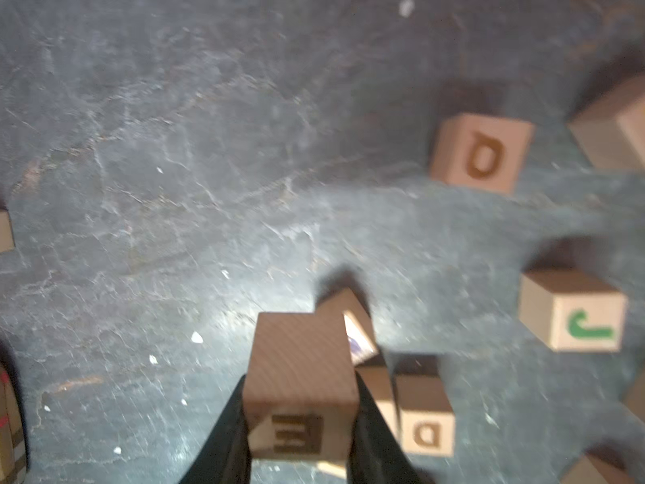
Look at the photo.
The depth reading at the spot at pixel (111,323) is 21.0 cm.
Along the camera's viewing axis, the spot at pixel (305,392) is 7.5 cm out.
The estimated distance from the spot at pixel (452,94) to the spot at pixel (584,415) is 21.0 cm.
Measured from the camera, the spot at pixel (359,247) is 17.9 cm away.
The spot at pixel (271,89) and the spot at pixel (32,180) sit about 19.5 cm from each other.
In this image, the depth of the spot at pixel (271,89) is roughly 15.7 cm.
